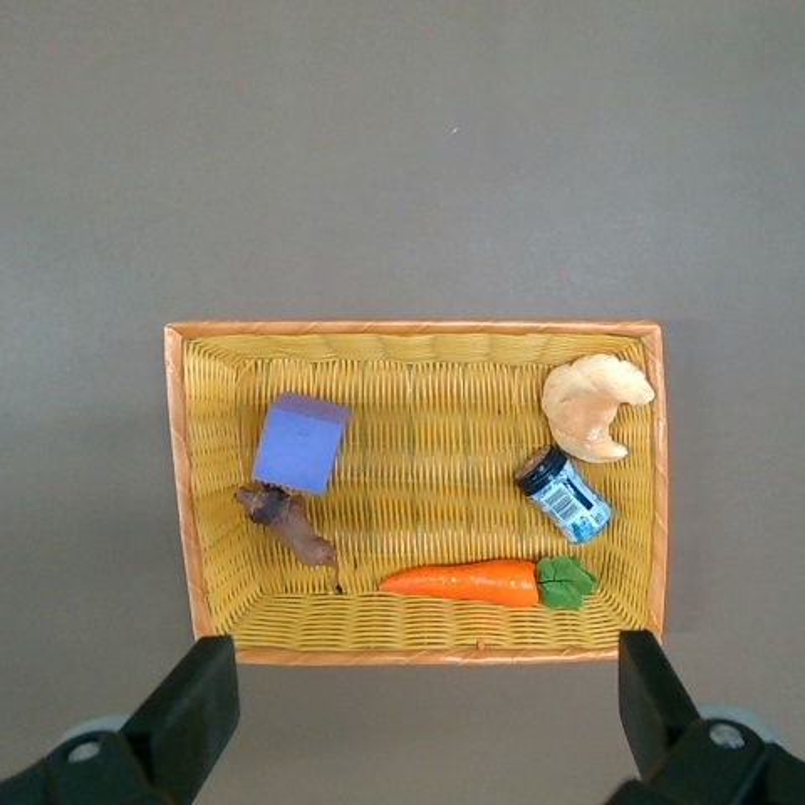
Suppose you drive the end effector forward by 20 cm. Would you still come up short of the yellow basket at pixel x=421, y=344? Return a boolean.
True
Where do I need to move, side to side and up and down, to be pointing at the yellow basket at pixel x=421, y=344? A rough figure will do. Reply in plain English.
Slide 3 cm left and 7 cm up.
